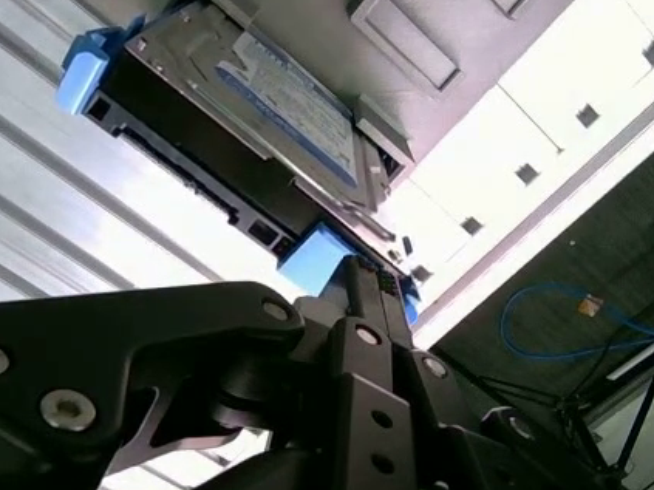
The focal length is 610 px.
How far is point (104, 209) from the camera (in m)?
0.337
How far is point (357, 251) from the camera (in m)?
0.179
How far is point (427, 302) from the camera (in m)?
0.370
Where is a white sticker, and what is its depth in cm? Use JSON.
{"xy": [282, 90], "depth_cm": 22.5}
